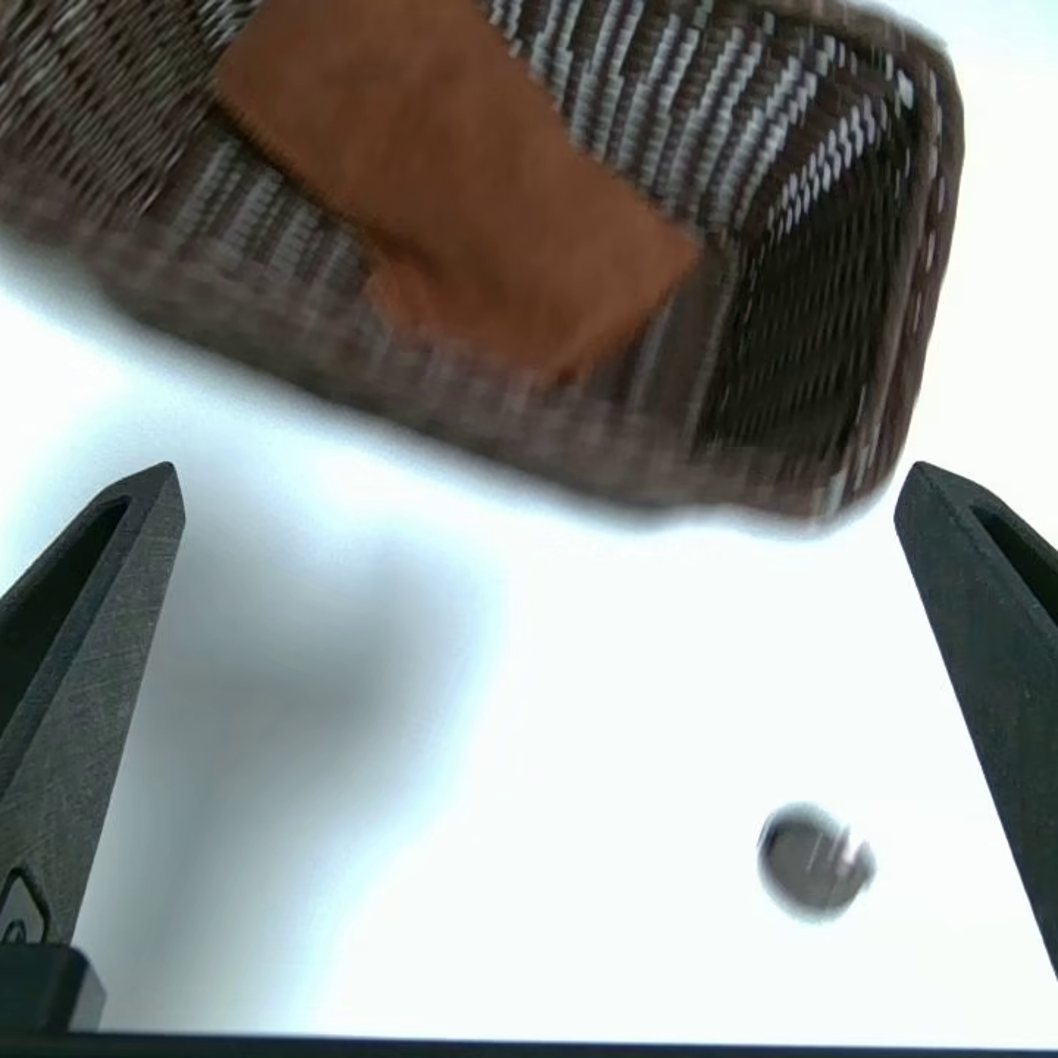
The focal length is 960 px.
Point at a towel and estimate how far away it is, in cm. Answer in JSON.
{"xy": [453, 178], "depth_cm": 34.7}
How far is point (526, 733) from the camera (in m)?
0.333
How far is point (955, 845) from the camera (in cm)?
34.2
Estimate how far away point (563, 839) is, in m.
0.322
